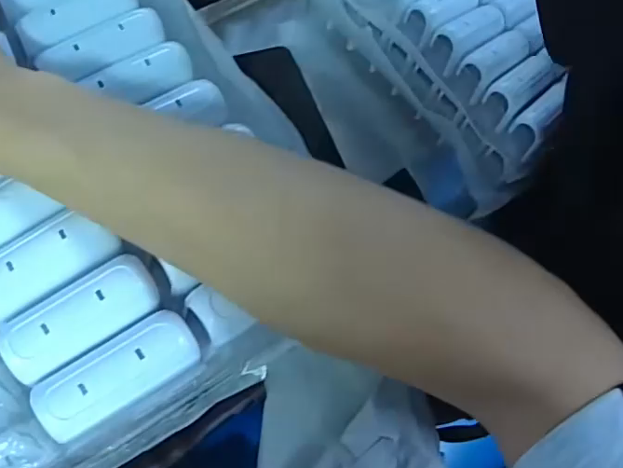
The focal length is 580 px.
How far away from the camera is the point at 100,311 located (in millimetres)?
230

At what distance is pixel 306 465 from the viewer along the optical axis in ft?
1.851

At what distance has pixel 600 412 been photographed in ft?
0.612

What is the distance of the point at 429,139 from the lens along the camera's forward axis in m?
0.513

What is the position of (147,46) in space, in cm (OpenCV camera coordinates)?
(-8.9, -10.1, 29.1)

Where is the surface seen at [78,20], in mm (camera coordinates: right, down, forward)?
(-131, -118, 286)

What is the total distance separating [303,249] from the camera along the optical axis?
8.20 inches

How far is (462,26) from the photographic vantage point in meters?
0.437

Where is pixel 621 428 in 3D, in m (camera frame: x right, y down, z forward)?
(0.114, 0.074, 0.181)

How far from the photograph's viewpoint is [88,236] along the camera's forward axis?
0.243m

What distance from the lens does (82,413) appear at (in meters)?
0.214

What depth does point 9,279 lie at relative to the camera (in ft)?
0.742
